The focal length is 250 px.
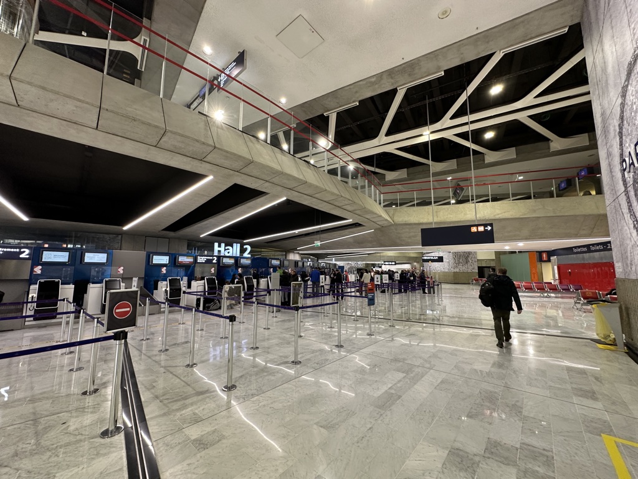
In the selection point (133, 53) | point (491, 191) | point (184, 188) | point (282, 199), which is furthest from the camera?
point (491, 191)

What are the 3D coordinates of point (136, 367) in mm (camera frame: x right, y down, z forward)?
(-3284, 2299, 4539)

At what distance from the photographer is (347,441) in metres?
2.52

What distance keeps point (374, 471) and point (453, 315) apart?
30.2 ft

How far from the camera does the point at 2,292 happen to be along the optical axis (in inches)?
294

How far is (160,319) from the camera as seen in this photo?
31.7 ft

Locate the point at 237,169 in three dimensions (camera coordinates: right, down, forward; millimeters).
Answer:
(-2112, -1805, 6566)

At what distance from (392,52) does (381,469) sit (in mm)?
8533

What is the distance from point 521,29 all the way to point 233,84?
25.0 ft

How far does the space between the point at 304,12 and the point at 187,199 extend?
21.1 feet

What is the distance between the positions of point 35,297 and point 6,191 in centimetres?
339

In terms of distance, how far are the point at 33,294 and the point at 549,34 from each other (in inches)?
648

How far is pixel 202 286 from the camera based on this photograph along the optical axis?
39.2ft

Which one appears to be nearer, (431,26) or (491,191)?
(431,26)

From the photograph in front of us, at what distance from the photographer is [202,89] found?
5.78 metres

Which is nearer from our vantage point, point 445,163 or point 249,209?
point 249,209

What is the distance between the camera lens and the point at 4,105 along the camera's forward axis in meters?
3.86

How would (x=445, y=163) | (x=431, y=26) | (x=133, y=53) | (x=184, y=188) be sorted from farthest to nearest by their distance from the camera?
(x=445, y=163)
(x=184, y=188)
(x=431, y=26)
(x=133, y=53)

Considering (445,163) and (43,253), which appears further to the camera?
(445,163)

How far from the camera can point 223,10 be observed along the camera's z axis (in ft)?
19.0

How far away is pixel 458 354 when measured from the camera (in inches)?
207

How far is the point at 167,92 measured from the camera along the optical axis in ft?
16.6

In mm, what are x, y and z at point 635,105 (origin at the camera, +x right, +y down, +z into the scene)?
(4388, -1855, 3508)
